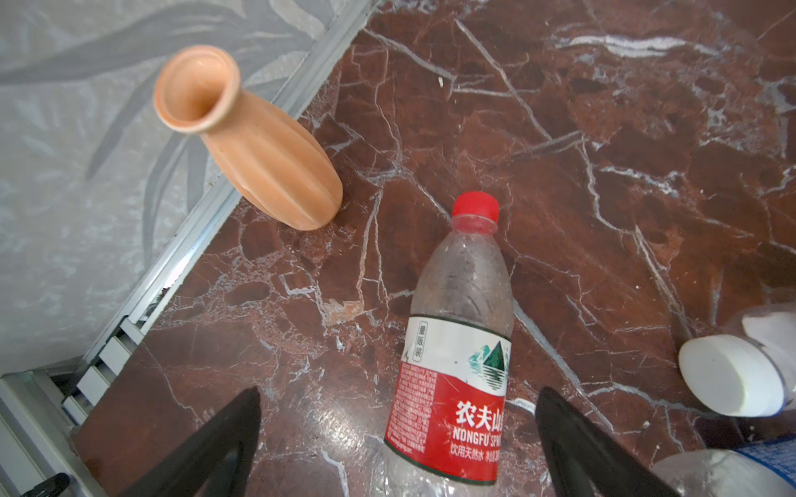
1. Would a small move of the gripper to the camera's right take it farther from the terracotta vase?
Yes
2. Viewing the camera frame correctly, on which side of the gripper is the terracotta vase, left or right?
Left
